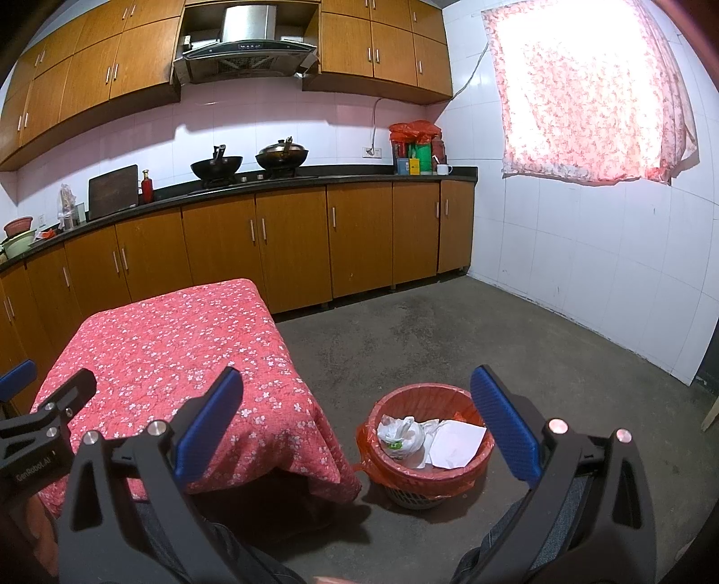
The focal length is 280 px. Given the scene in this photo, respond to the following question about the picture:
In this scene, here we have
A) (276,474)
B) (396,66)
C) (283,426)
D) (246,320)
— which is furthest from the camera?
(396,66)

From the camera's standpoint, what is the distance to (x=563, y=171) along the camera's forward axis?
3.825ft

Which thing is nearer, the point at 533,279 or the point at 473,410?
the point at 473,410

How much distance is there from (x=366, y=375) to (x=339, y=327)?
1.368 feet

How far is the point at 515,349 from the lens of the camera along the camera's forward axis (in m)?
1.156

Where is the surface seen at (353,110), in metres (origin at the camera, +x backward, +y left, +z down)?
(-1.793, 0.034, -1.413)

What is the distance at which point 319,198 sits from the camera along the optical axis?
137.7 cm

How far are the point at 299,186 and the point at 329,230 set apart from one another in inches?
11.43

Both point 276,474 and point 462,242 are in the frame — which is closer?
point 276,474

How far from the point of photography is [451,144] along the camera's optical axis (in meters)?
1.905

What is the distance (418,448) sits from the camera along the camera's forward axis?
0.495 m

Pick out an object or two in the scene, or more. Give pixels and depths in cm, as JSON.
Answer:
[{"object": "grey concrete floor", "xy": [494, 342], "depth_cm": 123.3}, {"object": "orange-red liner", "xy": [420, 395], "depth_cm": 64.3}]

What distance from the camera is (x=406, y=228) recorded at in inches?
66.18

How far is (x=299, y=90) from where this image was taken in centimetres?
156.6

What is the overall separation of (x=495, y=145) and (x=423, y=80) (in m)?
0.729

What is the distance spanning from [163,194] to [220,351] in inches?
63.62

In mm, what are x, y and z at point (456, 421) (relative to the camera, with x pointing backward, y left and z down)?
(-534, -218, 283)

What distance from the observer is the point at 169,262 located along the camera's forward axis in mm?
1120
